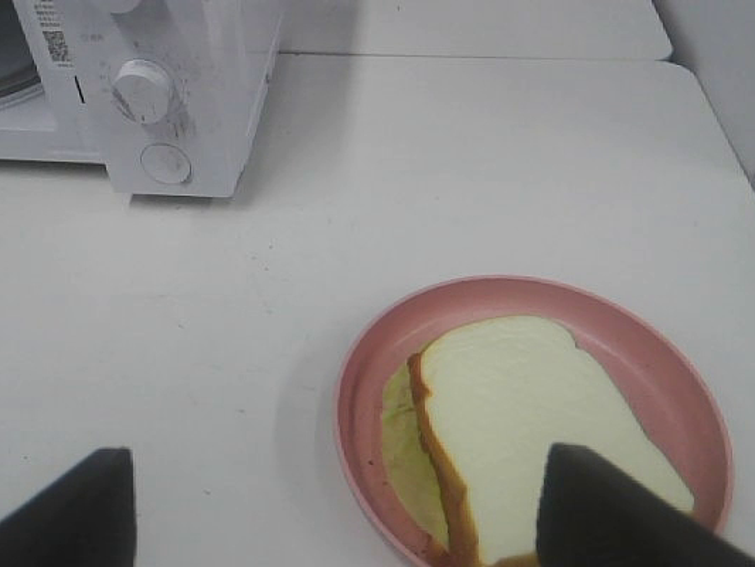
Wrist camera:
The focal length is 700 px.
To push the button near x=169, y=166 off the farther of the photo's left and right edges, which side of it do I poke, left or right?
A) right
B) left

B)

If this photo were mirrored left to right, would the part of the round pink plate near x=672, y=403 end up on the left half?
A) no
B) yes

B)

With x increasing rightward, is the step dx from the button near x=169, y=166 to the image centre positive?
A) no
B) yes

B)

